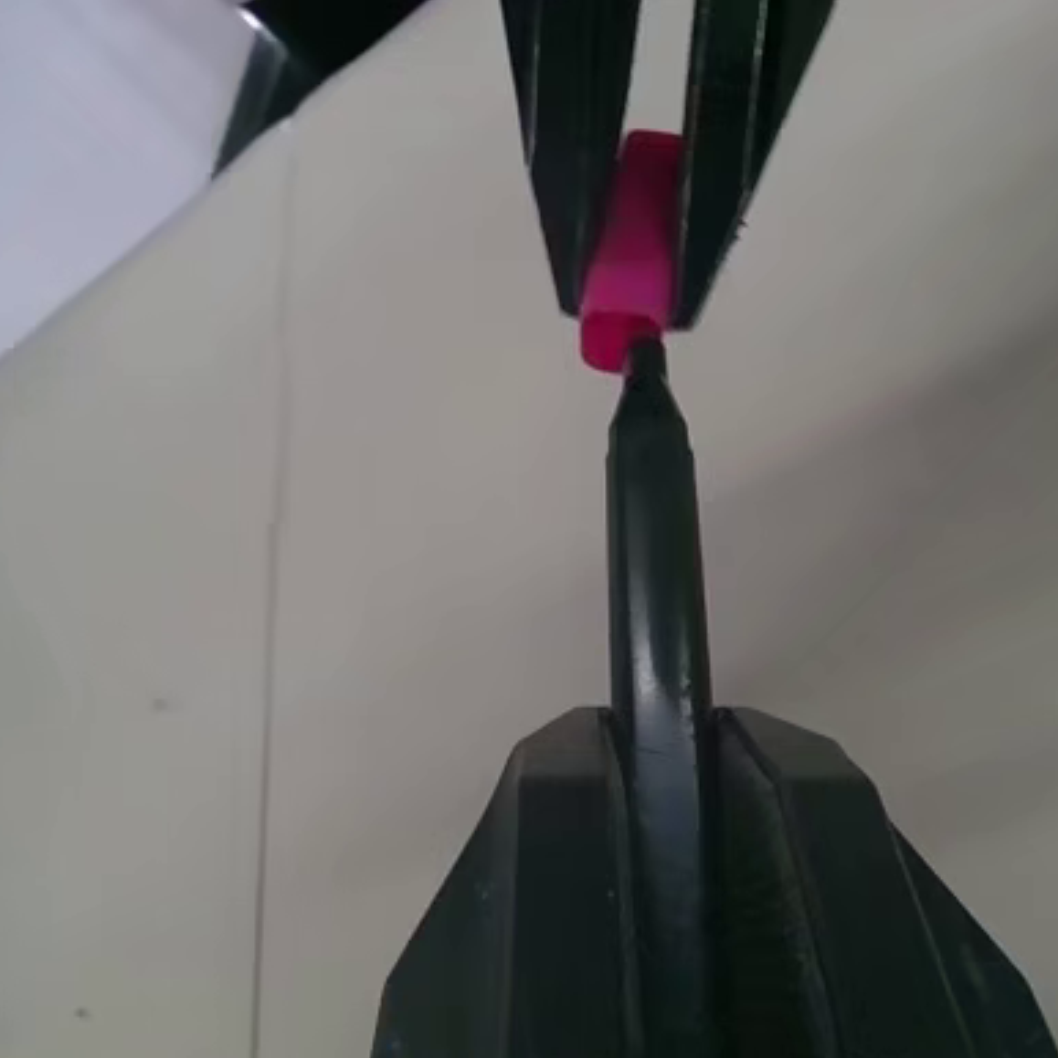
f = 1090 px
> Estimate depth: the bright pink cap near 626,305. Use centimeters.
About 11.3cm.
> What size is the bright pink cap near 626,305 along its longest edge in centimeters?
About 2.5cm.
